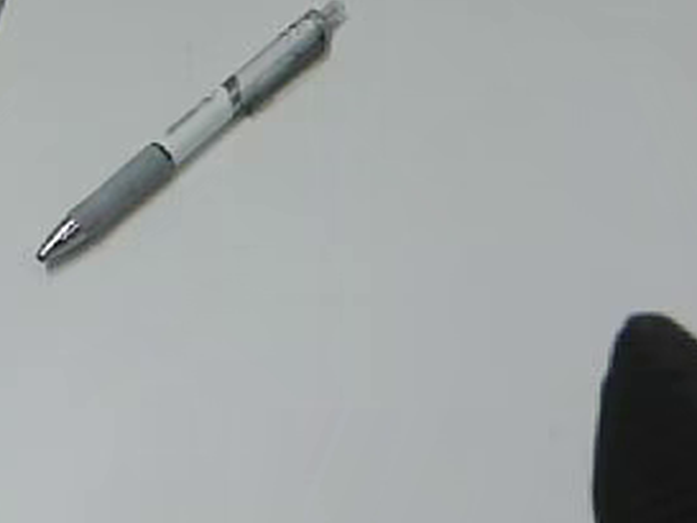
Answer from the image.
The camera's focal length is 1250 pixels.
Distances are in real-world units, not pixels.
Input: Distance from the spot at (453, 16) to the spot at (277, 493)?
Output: Around 19.1cm.
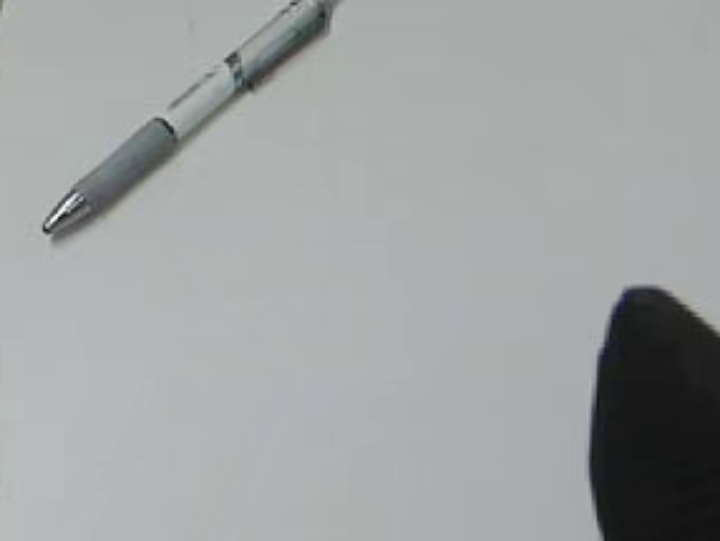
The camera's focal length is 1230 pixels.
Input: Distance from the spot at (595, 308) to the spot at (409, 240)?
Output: Around 6.0cm.
